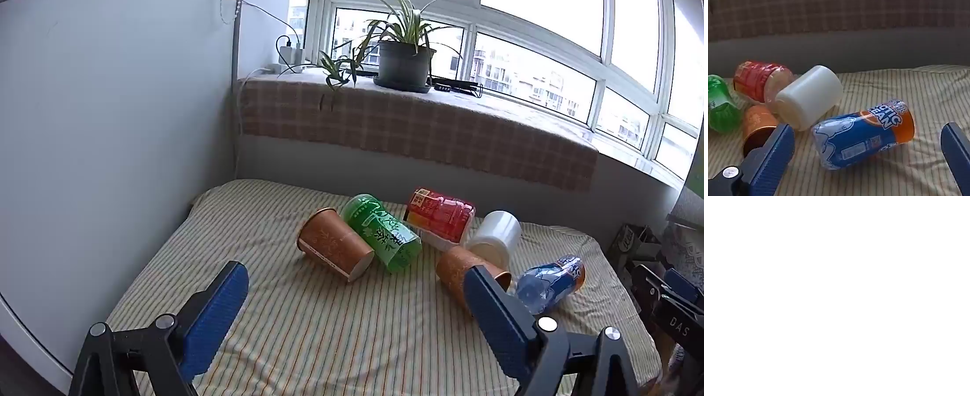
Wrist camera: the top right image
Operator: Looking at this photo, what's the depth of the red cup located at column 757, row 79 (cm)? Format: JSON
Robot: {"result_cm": 33.2}
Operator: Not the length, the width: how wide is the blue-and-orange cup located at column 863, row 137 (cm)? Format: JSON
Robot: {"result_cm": 5.6}
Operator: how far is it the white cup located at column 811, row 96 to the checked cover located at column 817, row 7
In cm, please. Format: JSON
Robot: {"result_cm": 27.1}
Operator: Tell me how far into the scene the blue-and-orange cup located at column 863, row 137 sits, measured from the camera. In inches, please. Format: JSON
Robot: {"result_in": 10.2}
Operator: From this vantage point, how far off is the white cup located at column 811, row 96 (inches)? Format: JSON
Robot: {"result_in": 12.7}
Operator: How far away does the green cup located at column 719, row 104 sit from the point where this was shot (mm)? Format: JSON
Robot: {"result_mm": 304}
